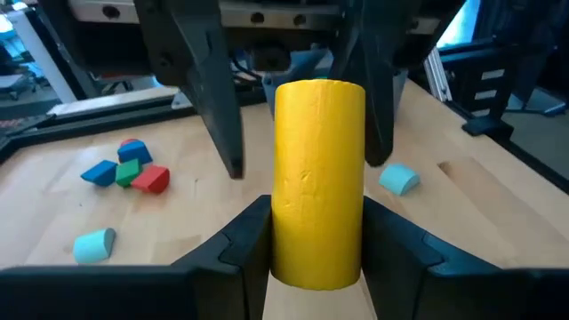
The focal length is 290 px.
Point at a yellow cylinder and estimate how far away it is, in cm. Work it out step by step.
Pixel: (316, 204)
Opposite edges: (313, 289), (322, 80)
Apparent span = √((322 - 313)² + (289 - 80)²) = 209 px
Actual span ≈ 5.9 cm
Depth = focal length · actual span / apparent span = 290 · 5.9 / 209 = 8.2 cm
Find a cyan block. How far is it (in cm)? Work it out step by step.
Pixel: (400, 178)
Opposite edges: (385, 169), (412, 187)
Apparent span = √((412 - 385)² + (187 - 169)²) = 32 px
Actual span ≈ 3.4 cm
Depth = focal length · actual span / apparent span = 290 · 3.4 / 32 = 30.8 cm
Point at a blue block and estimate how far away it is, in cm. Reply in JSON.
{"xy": [100, 174], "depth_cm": 37.8}
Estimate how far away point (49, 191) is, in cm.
39.9
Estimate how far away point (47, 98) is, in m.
2.818
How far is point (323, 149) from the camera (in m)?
0.080
